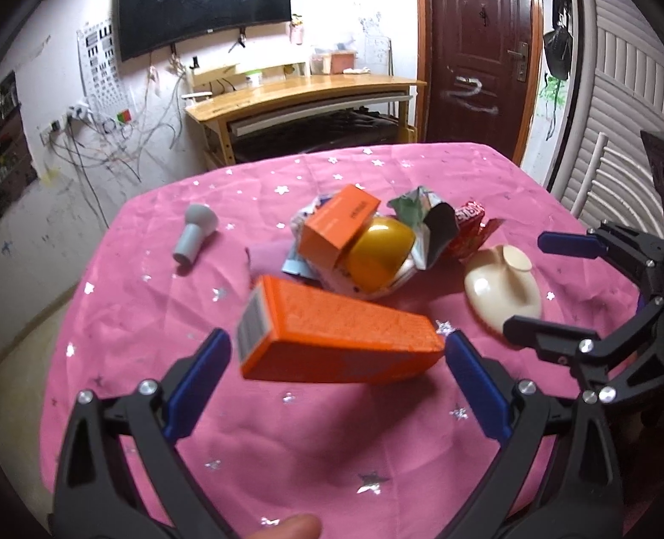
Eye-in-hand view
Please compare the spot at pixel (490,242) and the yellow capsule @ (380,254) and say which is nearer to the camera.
The yellow capsule @ (380,254).

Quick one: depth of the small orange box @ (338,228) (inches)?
Roughly 5.2 inches.

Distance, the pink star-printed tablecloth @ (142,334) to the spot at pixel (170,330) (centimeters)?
Roughly 2.6 centimeters.

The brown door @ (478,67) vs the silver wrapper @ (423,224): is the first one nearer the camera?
No.

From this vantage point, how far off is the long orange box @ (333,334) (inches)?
Roughly 3.0 inches.

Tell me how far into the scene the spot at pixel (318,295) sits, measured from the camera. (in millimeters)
Roughly 86 millimeters.

